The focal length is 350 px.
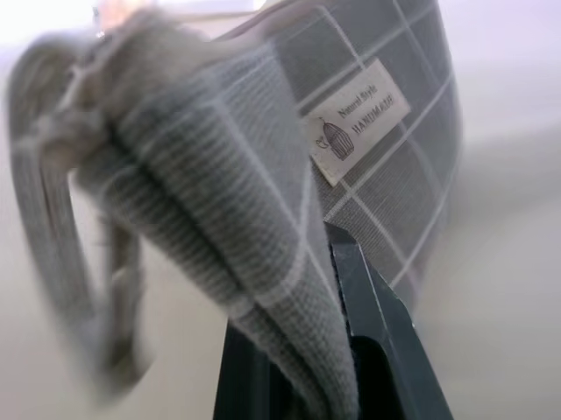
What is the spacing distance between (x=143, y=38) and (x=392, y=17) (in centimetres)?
11.5

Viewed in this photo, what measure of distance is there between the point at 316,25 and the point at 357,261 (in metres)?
0.082

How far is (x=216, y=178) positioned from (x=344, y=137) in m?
0.067

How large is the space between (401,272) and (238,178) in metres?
0.089

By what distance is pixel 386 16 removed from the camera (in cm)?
13.6

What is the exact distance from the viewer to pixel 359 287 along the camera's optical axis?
0.066 meters

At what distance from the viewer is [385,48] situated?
13.2 centimetres

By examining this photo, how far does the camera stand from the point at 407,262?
0.126 meters

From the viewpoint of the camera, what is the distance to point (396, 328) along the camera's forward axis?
62 mm

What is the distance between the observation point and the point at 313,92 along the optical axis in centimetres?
10.6

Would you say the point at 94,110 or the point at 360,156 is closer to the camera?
the point at 94,110

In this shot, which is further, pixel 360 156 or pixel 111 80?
pixel 360 156

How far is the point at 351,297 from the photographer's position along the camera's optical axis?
6.4cm

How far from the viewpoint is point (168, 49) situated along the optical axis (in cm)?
6.5

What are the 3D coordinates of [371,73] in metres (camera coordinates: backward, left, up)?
(-0.124, -0.033, 0.050)

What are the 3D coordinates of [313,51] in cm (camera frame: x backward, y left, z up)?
(-10.9, -1.0, 5.1)

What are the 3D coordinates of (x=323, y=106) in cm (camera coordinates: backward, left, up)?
(-10.7, -1.3, 3.3)

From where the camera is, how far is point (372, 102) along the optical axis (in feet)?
0.395

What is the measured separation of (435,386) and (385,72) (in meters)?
0.111
